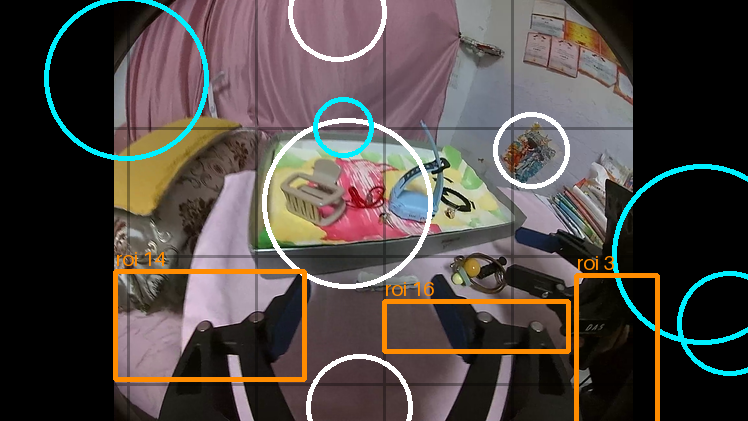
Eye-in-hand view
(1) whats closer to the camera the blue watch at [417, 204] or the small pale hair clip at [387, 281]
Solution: The small pale hair clip.
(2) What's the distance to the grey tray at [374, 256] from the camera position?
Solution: 0.153 m.
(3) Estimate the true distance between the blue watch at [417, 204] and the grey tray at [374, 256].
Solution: 0.094 m.
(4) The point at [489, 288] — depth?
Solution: 0.174 m.
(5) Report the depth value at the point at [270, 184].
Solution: 0.218 m.
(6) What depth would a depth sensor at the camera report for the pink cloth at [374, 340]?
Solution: 0.122 m.
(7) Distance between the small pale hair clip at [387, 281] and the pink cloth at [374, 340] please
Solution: 0.049 m.
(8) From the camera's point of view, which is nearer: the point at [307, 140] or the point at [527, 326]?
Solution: The point at [527, 326].
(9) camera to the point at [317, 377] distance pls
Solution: 0.095 m.
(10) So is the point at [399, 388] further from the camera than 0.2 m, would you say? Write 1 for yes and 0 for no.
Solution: 0
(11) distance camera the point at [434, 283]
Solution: 0.103 m.
